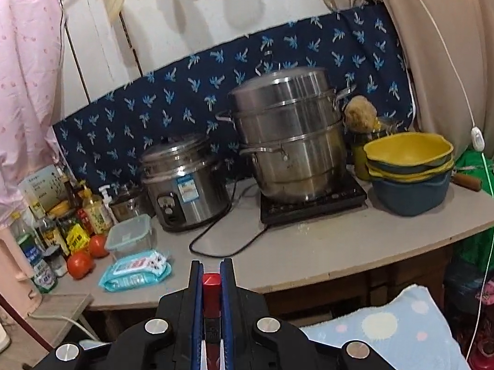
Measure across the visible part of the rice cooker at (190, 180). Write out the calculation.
True size ≈ 22.4 cm
Opposite edges: (149, 194), (219, 171)
Apparent size = √((219 − 149)² + (194 − 171)²) = 74 px
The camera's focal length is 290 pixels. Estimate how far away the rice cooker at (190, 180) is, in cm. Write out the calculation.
Depth = focal length × true size / apparent size = 290 × 22.4 / 74 = 87.8 cm
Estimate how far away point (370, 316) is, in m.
0.40
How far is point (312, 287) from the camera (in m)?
0.64
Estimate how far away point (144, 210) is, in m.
1.07
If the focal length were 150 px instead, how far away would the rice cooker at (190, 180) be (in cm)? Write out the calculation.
Depth = focal length × true size / apparent size = 150 × 22.4 / 74 = 45.4 cm
